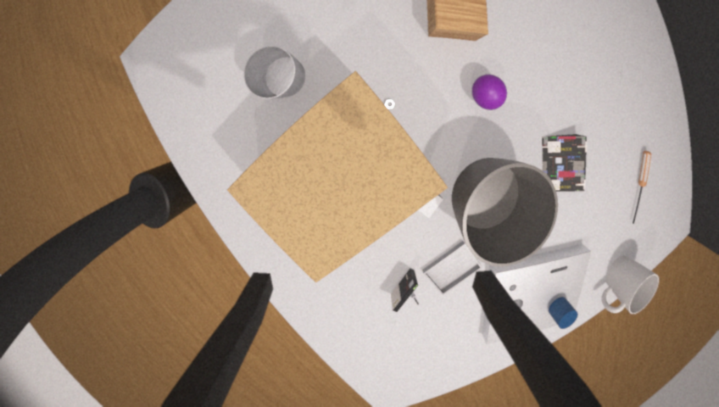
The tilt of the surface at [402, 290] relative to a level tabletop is 89°.
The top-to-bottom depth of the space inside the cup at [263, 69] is 59mm.
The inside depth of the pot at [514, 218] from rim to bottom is 80mm.
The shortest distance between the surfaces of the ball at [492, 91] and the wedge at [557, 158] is 86mm.
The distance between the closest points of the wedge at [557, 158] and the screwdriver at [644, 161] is 160mm.
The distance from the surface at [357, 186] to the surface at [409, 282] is 180mm.
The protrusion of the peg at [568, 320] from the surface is 39mm.
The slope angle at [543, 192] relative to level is 85°.
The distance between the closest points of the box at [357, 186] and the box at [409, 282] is 103mm.
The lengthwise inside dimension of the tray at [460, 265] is 67mm.
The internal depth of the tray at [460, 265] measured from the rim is 8mm.
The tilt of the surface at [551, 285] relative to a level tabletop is 0°.
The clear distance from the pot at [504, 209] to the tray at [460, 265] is 18mm.
